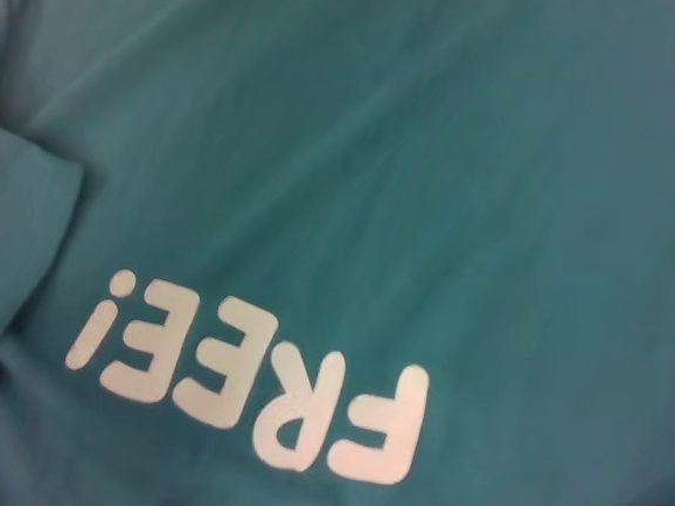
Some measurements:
> Find out if pixel <633, 243> is farther than 20 inches from the camera
Return a boolean.
false
> Find out if pixel <271, 413> is farther than 26 inches from the camera
Return a boolean.
false
> Find out if pixel <399, 434> is farther than 24 inches from the camera
Return a boolean.
false
